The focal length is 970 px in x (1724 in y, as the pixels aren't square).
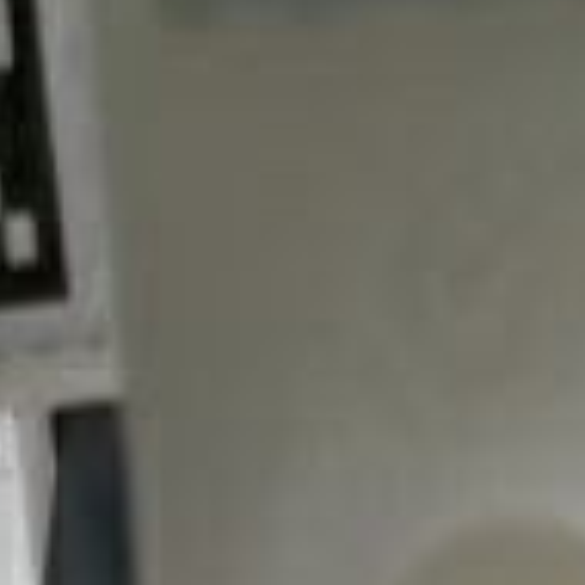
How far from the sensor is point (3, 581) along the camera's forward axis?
179 mm

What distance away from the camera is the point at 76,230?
0.293ft

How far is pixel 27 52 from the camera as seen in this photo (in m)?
0.085

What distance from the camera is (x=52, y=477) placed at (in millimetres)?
201
